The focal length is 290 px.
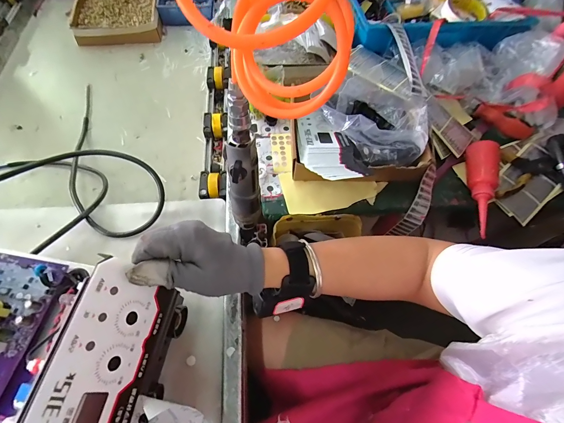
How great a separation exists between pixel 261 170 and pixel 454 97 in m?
0.426

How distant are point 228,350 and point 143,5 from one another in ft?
3.037

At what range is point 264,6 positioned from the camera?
0.730 feet

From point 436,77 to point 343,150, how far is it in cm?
29.0

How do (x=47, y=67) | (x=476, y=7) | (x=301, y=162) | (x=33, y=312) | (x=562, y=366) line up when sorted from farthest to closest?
(x=47, y=67)
(x=476, y=7)
(x=301, y=162)
(x=33, y=312)
(x=562, y=366)

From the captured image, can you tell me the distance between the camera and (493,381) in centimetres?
25.5

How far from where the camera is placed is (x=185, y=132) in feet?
2.076

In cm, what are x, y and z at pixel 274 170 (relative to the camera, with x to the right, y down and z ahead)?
(-1.3, -7.1, 49.7)

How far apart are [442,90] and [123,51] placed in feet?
2.547

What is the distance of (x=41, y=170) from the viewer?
57.4 cm

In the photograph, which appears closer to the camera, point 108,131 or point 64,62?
point 108,131

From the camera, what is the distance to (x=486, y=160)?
0.470 metres

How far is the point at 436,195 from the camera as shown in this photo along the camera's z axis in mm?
491

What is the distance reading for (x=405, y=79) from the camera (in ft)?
1.706

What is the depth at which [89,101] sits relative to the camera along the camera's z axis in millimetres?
670

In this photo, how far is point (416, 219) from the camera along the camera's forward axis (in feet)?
1.581

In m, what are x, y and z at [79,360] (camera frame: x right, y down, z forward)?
(-0.144, 0.106, 0.208)

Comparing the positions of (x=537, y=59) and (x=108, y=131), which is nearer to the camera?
(x=537, y=59)

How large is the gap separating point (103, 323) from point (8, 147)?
61.6cm

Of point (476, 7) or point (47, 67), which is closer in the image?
point (476, 7)

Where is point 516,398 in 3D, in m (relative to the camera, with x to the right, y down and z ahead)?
(0.185, 0.147, 0.229)

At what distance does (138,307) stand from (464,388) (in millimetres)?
300

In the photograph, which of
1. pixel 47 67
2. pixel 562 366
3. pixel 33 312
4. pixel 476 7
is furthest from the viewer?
pixel 47 67
